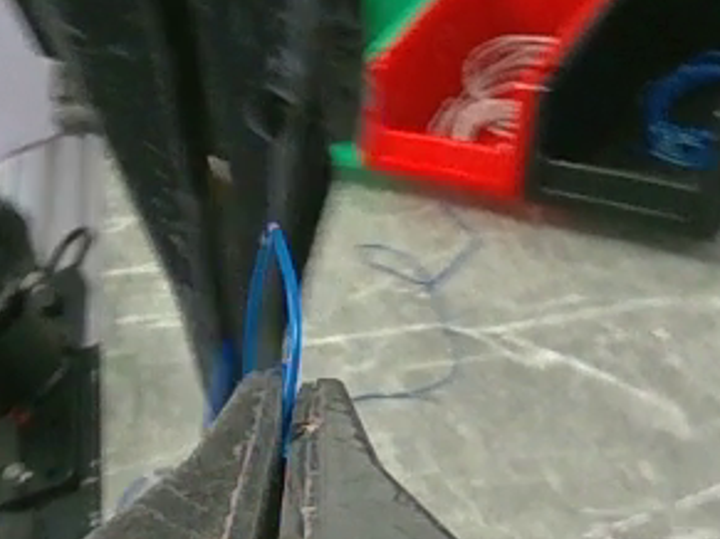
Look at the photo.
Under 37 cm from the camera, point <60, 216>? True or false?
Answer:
false
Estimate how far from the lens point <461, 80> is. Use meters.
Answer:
0.760 m
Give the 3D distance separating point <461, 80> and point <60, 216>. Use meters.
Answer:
0.328 m
